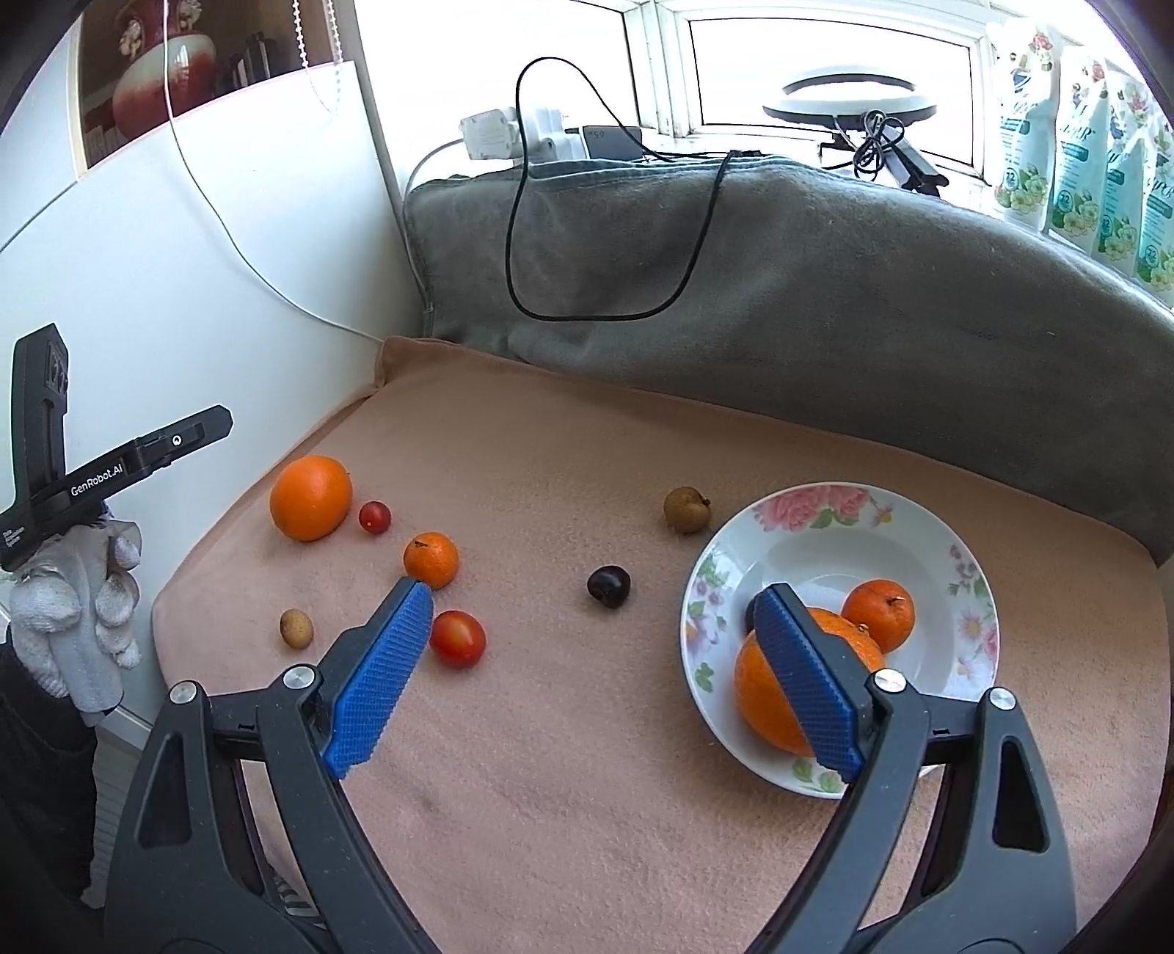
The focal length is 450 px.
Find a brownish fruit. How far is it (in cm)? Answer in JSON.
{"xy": [687, 508], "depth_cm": 26.6}
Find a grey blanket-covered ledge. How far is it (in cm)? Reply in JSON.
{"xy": [808, 279], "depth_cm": 22.9}
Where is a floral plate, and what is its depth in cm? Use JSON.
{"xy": [947, 558], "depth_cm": 19.5}
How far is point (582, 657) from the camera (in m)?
0.228
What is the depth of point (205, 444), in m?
0.178
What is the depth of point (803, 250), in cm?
22.3
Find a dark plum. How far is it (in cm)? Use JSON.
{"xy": [607, 585], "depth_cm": 24.3}
